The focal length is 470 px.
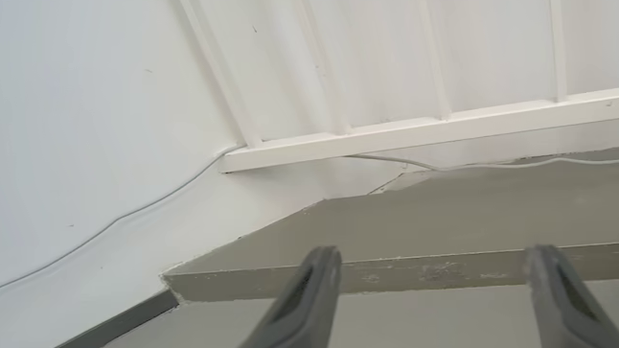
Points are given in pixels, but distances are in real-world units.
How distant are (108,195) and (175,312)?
27.6 centimetres

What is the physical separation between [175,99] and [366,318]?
1.748 feet

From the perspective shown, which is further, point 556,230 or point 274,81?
point 274,81

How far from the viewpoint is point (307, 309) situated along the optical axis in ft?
0.289

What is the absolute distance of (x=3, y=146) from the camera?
889 millimetres

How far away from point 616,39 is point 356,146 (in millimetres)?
488

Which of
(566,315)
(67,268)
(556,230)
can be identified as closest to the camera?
(566,315)

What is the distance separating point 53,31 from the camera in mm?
868

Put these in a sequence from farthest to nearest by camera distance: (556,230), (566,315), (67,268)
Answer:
1. (67,268)
2. (556,230)
3. (566,315)

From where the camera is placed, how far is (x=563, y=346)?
0.240ft

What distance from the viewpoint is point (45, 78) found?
2.893ft

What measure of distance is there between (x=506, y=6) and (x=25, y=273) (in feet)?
3.171

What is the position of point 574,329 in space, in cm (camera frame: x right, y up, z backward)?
(4.5, -2.7, -7.2)

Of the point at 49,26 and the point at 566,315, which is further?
the point at 49,26

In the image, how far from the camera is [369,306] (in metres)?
0.822

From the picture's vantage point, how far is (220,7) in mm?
935

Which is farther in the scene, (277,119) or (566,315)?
(277,119)

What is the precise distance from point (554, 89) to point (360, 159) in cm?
46.6

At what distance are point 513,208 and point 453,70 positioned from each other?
0.900ft

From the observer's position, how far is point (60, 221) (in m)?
0.949

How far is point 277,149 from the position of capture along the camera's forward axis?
3.112 ft

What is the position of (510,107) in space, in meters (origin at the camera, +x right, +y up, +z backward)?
(0.337, 0.114, -0.759)

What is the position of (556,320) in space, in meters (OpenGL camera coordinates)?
(0.045, -0.027, -0.077)
